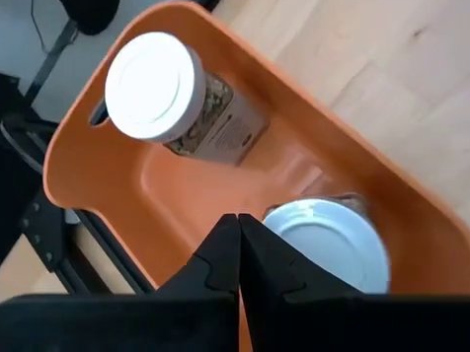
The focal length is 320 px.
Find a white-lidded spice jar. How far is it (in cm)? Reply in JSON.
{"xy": [175, 105], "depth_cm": 12.7}
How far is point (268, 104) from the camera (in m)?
0.21
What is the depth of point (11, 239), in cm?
93.0
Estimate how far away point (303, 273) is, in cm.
6.6
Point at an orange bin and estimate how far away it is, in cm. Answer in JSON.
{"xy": [159, 194], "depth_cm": 25.4}
